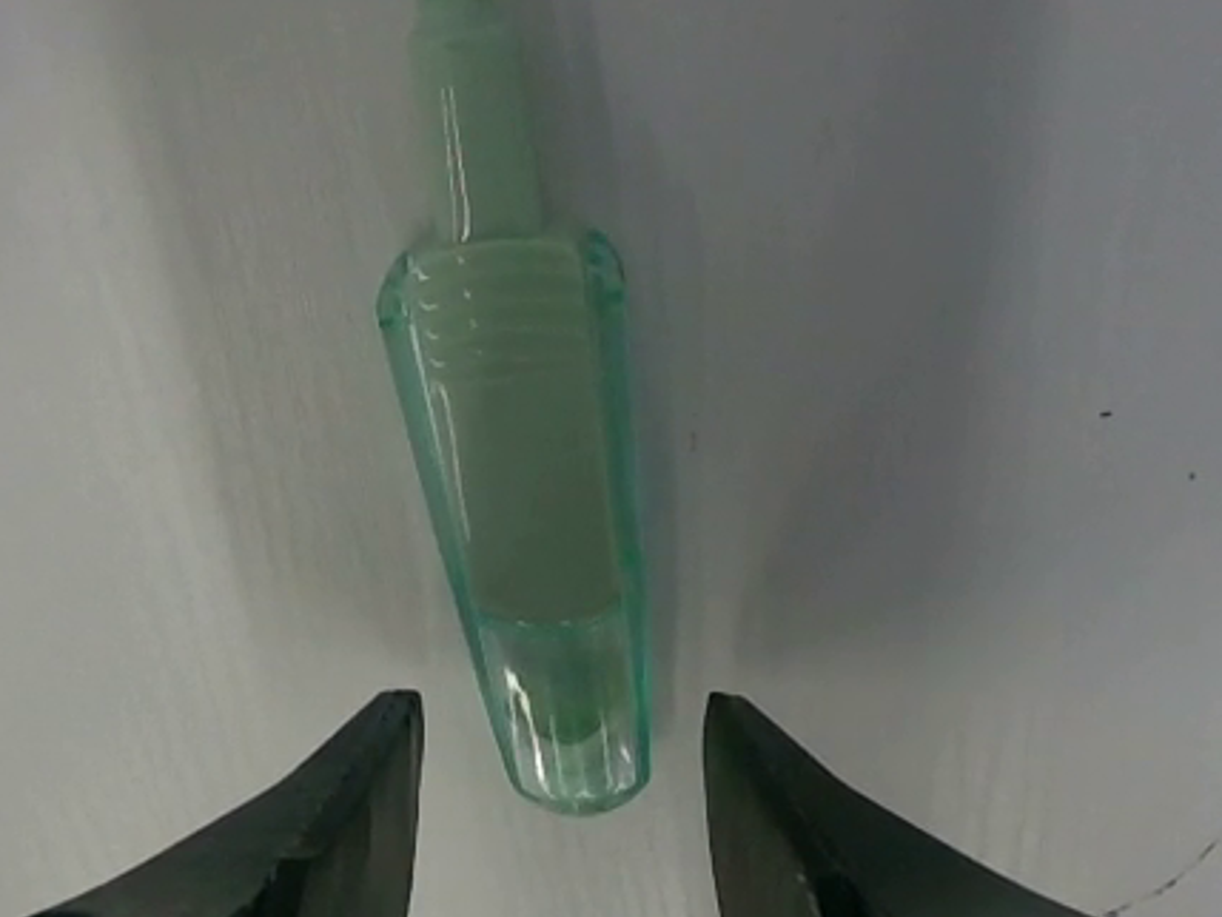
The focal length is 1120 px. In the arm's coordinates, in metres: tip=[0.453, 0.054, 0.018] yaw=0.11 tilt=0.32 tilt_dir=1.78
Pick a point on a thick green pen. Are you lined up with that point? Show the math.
Thick green pen: at (499, 314)
Going straight down, the gripper lands at: (559, 712)
Gap right in the image ~ -0.005 m
Gap up in the image ~ 0.056 m
Image right, in the arm's axes = (cos(yaw), sin(yaw)) = (cos(0.11), sin(0.11)) = (0.994, 0.110)
Image up, in the arm's axes = (-sin(yaw), cos(yaw)) = (-0.110, 0.994)
Move = gap right * image right + gap up * image up = -0.005 * (0.994, 0.110) + 0.056 * (-0.110, 0.994) = (-0.011, 0.055) m
Target = tip + move = (0.453, 0.054) + (-0.011, 0.055) = (0.442, 0.109) m
Length of the move = sqrt((-0.011)**2 + 0.055**2) = 0.056 m
Lined up (within 0.02 m)? 0.056 >= 0.02, so no
